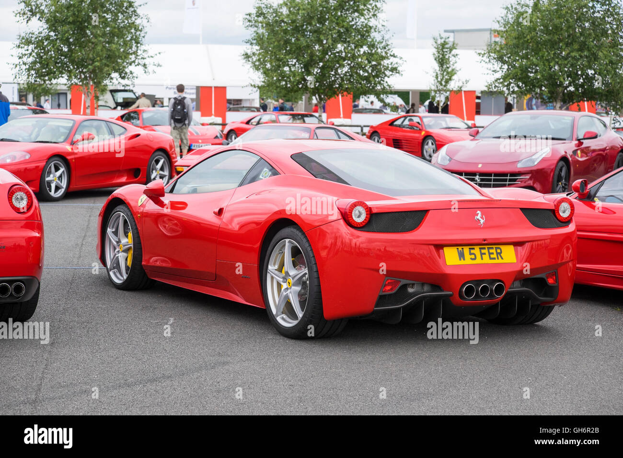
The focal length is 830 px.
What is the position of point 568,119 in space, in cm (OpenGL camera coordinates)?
(398, 170, -1285)

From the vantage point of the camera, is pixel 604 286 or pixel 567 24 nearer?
pixel 604 286

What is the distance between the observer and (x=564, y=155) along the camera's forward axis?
38.0 feet

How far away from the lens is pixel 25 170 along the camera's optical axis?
40.2 feet

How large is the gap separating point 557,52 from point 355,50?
7.35 meters

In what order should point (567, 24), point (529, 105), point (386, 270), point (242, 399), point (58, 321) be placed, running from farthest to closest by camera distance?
point (529, 105), point (567, 24), point (58, 321), point (386, 270), point (242, 399)

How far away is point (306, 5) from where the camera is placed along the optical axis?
29.8 meters

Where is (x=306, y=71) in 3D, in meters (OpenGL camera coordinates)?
(-0.17, 5.75, -30.28)

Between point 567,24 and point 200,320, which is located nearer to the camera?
point 200,320

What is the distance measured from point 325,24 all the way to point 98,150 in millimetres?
18024

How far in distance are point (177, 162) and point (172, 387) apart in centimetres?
1111

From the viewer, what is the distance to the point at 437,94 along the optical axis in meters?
42.2

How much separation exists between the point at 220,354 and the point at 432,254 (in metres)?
1.34

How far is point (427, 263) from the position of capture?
4633mm

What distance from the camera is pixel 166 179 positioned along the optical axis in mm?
14859

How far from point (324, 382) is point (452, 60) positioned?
41178 mm

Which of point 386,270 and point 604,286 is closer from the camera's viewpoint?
point 386,270

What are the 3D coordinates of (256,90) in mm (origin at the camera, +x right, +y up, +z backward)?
(-2488, 6236, -37281)

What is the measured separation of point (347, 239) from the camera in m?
4.61

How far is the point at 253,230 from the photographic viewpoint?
5246 millimetres

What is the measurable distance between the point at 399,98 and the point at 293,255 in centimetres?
3982

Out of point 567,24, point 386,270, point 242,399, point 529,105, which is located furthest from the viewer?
point 529,105

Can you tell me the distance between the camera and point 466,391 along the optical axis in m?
4.11
